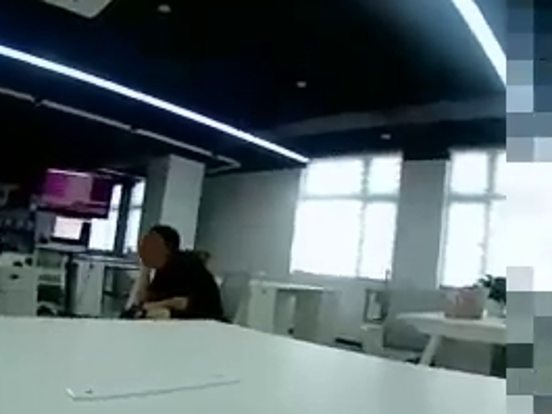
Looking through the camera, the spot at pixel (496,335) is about 7 ft away.
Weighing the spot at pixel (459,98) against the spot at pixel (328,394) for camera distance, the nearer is the spot at pixel (328,394).
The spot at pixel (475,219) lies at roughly 14 ft from the camera.
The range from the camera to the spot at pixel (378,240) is 16 ft.
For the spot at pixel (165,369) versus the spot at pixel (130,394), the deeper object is the spot at pixel (165,369).
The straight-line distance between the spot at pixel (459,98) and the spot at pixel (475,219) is 4 ft.
